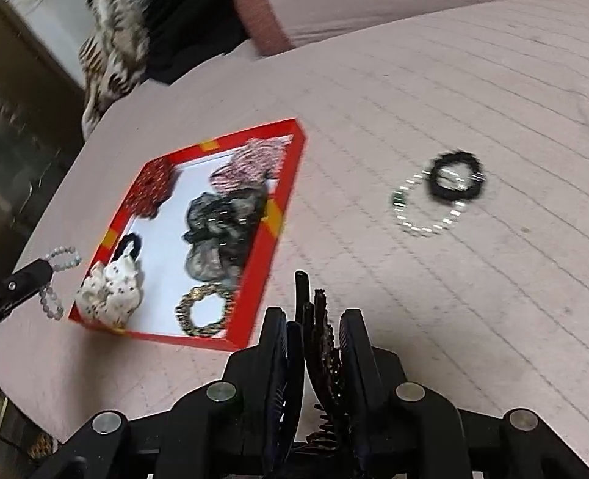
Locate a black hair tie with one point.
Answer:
(454, 178)

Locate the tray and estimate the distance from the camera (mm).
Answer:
[286,173], 373 mm

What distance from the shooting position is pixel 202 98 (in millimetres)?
649

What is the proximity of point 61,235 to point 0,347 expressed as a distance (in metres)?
0.275

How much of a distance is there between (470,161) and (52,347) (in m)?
0.558

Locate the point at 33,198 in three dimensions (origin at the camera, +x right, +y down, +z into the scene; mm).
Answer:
(-894, -126, 1052)

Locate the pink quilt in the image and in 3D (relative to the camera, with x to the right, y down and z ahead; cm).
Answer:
(560, 287), at (17.5, 3.4, 20.2)

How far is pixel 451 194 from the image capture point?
10.91 inches

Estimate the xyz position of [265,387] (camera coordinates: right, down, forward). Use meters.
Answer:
(-0.007, 0.034, 0.081)

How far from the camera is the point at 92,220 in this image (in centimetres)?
58.8

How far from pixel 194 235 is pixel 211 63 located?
532 millimetres

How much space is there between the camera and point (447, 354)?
219mm

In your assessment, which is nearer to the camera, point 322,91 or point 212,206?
point 212,206

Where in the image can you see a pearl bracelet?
(423, 215)

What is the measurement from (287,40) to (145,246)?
0.460 meters

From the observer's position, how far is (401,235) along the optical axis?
293mm

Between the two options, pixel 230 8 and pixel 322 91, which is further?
pixel 230 8

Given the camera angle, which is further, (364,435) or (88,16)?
(88,16)

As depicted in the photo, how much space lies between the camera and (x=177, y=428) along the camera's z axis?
0.217 feet

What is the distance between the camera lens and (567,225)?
0.220 meters

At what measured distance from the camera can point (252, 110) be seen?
20.84 inches
